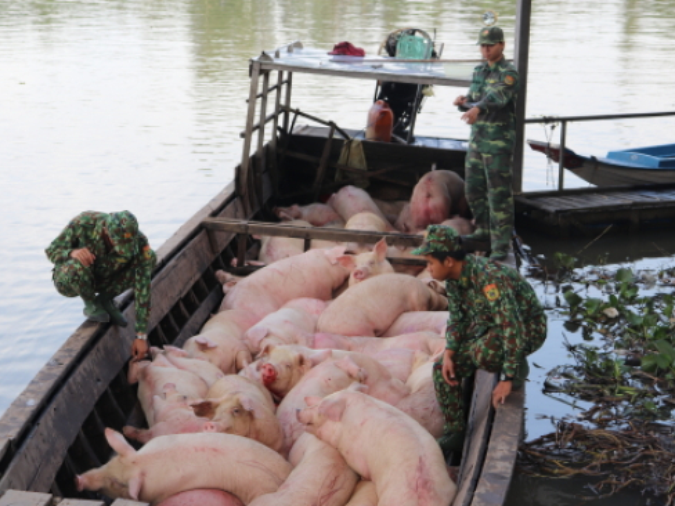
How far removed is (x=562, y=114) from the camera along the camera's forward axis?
18.6 m

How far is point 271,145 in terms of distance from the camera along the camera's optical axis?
10.4 m

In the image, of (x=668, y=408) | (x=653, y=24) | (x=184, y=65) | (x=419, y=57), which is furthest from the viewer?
(x=653, y=24)

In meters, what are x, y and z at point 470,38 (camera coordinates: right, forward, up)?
(4.08, 27.68, 6.59)

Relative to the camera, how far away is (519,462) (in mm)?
6236

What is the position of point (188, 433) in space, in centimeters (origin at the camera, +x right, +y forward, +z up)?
(-76, 457, -92)

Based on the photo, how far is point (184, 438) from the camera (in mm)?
4390

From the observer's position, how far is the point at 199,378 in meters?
5.51

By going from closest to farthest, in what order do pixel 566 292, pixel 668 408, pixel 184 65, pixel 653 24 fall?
pixel 668 408
pixel 566 292
pixel 184 65
pixel 653 24

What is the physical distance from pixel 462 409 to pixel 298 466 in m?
1.10

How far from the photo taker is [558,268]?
33.6ft

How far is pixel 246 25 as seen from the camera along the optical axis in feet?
108

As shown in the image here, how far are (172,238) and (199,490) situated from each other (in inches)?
135

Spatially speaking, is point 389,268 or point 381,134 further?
point 381,134

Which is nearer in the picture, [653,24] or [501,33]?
[501,33]

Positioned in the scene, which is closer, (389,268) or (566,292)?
(389,268)

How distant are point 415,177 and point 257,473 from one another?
6.54 m

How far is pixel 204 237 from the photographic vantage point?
306 inches

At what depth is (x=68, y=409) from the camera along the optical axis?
4803mm

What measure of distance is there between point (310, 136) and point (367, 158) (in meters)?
0.78

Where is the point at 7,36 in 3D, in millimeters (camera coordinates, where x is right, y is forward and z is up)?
(-10974, 29536, 7204)

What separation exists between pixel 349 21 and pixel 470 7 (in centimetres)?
734

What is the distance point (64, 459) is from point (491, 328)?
7.62ft
